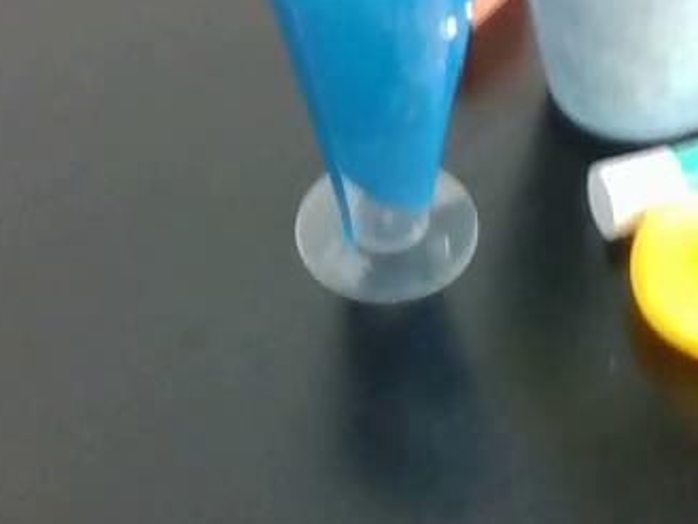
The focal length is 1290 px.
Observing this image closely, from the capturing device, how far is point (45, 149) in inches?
16.85

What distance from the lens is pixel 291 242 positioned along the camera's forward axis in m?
0.39

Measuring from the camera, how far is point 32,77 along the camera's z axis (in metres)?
0.45

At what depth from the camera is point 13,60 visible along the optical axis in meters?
0.46

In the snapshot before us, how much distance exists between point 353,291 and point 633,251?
3.20 inches

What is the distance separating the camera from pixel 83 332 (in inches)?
14.75

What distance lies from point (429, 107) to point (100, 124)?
0.480ft

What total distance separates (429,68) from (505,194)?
0.09 metres

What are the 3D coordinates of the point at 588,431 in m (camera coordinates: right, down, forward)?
(0.063, 0.045, 0.337)

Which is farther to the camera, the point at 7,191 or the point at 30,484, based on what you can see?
the point at 7,191

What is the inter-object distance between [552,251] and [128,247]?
12.7 cm

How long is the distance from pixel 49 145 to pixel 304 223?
0.302 ft

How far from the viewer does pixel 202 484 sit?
33.6 cm

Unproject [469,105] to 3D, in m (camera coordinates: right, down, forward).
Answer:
(0.040, -0.052, 0.427)

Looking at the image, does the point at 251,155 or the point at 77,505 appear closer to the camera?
the point at 77,505

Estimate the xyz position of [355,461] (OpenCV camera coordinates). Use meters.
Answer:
(0.002, 0.052, 0.337)

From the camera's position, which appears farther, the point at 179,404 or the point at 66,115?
the point at 66,115

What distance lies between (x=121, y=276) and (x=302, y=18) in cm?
11.9

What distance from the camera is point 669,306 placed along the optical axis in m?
0.34

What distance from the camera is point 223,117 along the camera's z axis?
432mm

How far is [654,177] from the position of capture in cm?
37.2
